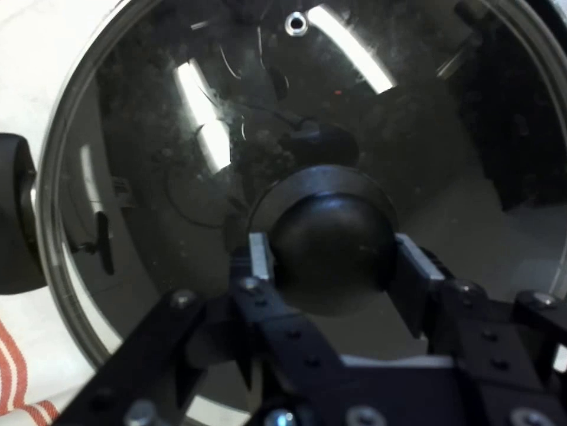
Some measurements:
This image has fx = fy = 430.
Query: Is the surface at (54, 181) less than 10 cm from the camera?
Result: nope
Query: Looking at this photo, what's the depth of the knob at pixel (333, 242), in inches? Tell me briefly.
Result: Measured from the camera, the knob at pixel (333, 242) is 6.0 in away.
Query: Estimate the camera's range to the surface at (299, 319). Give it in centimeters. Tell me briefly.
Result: Looking through the camera, the surface at (299, 319) is about 10.3 cm away.
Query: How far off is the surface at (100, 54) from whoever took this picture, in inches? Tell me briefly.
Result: Relative to the camera, the surface at (100, 54) sits at a depth of 7.0 in.
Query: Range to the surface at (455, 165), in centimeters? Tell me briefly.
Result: Looking through the camera, the surface at (455, 165) is about 20.0 cm away.
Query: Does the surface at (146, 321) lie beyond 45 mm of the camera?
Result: yep
